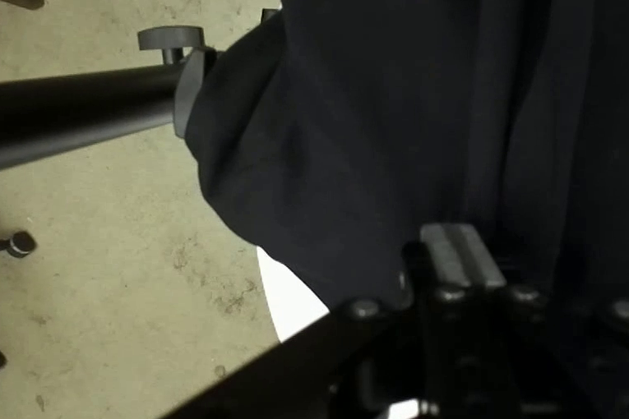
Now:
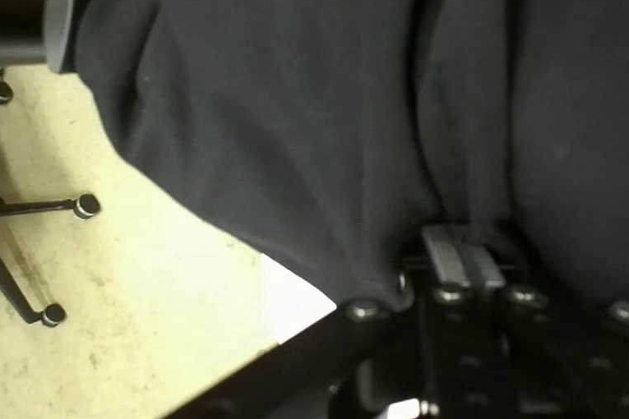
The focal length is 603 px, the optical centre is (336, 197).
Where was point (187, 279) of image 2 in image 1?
[136, 306]
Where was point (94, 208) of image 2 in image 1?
[29, 245]
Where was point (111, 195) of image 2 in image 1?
[46, 230]
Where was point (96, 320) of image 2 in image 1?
[40, 360]
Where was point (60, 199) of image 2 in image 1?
out of view
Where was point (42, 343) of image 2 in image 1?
out of view
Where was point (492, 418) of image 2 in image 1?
on the gripper
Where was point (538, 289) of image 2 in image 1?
on the gripper
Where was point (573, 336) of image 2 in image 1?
on the gripper
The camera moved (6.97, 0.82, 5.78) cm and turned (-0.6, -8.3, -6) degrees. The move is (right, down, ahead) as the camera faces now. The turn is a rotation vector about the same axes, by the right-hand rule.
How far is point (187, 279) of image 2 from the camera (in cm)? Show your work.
In image 1: (136, 306)
Lens distortion: small
Corrected for the turn = (136, 306) rotated by (0.6, 8.3, 6) degrees = (220, 279)
Parallax in x = 220 - 187 = 33 px
Pixels from centre = 220 - 336 = -116 px
Depth = (focal length * move right - pixels from centre * move ahead) / parallax = (603 * 6.97 - (-116) * 5.78) / 33 = (4202.91 - (-670.48)) / 33 = 4873.39 / 33 = 147.7 cm
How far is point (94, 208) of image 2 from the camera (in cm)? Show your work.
In image 1: (29, 245)
Lens distortion: small
Corrected for the turn = (29, 245) rotated by (0.6, 8.3, 6) degrees = (129, 210)
Parallax in x = 129 - 94 = 35 px
Pixels from centre = 129 - 336 = -207 px
Depth = (focal length * move right - pixels from centre * move ahead) / parallax = (603 * 6.97 - (-207) * 5.78) / 35 = (4202.91 - (-1196.46)) / 35 = 5399.37 / 35 = 154.3 cm
